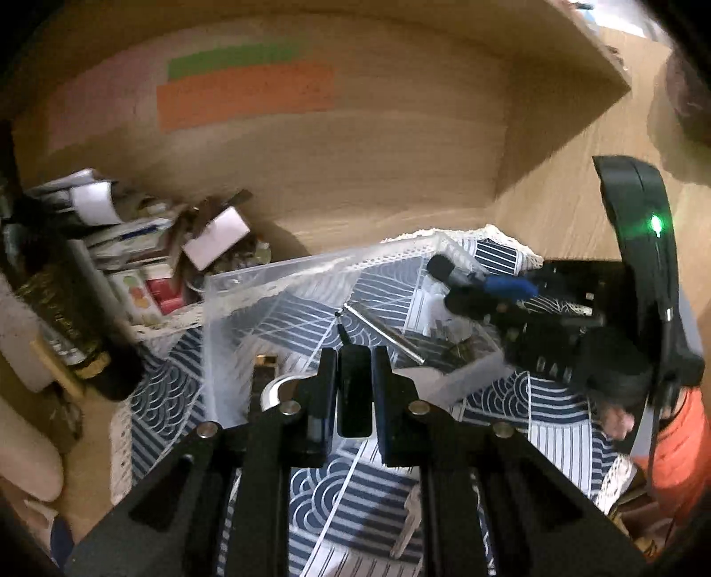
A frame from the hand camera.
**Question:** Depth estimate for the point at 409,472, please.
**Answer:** Roughly 17.1 cm.

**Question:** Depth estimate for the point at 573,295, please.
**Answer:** Roughly 14.6 cm.

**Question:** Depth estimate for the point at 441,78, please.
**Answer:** Roughly 28.4 cm.

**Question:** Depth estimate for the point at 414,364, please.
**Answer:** Roughly 24.3 cm.

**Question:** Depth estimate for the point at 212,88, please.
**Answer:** Roughly 20.8 cm.

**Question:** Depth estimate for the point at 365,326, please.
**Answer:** Roughly 28.3 cm.

